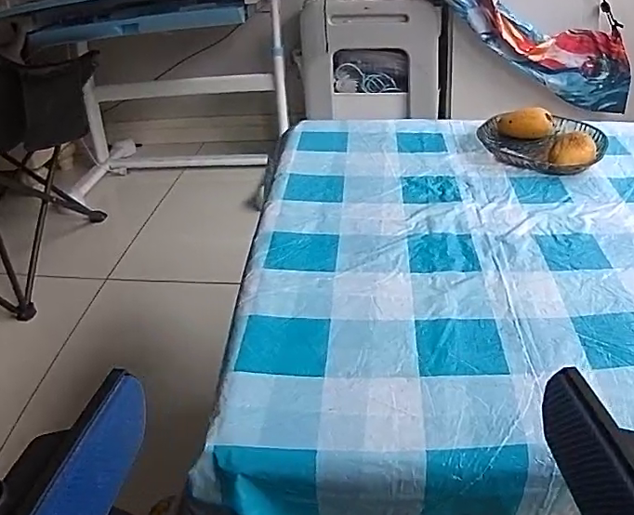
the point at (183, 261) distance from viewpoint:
1.23 meters.
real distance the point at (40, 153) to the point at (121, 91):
0.29 meters.
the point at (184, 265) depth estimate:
1.22 meters.
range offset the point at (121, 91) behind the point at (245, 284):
1.12 meters.
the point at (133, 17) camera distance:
1.16 meters.
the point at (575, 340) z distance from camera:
0.34 meters.
